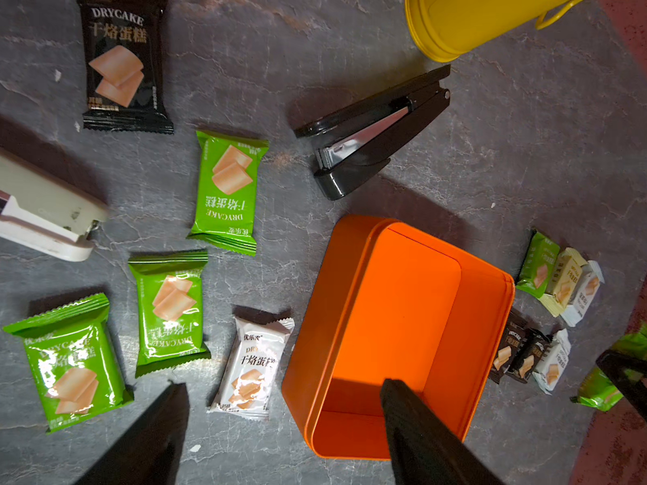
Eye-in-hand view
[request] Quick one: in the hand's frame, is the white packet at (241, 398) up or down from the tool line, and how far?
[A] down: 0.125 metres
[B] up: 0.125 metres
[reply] A
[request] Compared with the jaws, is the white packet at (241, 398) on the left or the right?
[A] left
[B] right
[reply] A
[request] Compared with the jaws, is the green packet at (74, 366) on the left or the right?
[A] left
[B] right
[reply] A
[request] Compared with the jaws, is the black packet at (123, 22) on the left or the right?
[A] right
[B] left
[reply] B
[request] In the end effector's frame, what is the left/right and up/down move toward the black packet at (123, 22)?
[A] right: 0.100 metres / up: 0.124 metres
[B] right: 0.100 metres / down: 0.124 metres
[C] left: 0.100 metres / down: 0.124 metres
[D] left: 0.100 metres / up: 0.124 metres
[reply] D
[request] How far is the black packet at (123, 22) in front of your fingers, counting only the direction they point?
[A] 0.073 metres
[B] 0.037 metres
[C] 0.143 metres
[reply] C
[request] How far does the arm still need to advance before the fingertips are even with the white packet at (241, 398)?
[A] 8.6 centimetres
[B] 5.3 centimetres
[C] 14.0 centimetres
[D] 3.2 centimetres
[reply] A
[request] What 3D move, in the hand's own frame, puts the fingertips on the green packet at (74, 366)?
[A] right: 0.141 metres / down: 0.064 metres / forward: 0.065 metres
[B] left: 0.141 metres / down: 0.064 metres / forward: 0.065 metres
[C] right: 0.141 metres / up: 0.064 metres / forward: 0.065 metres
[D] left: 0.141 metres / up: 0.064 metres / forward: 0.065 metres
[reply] B
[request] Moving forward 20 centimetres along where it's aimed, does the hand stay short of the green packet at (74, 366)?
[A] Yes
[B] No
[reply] B
